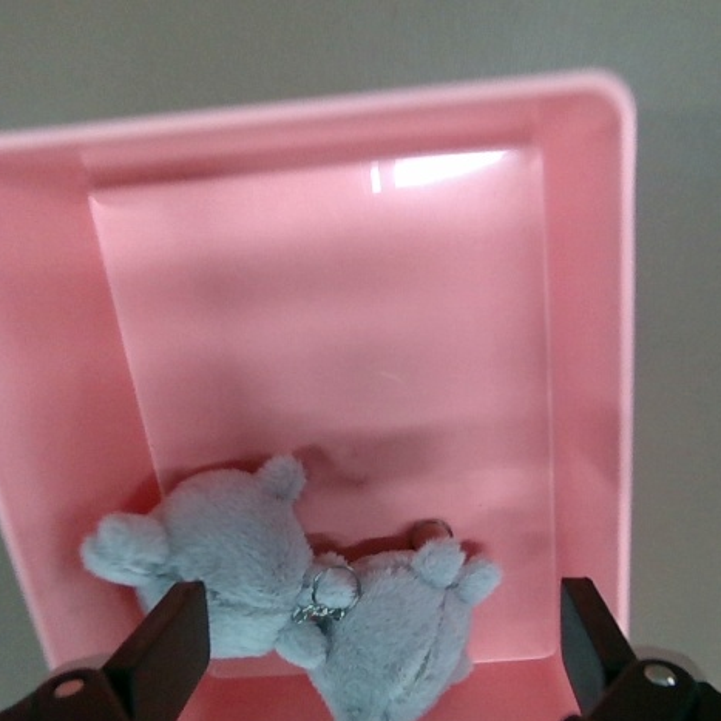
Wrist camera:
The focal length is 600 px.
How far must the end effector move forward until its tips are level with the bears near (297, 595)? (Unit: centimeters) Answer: 11.6
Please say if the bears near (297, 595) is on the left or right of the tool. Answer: left
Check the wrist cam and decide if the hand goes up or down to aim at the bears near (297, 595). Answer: down
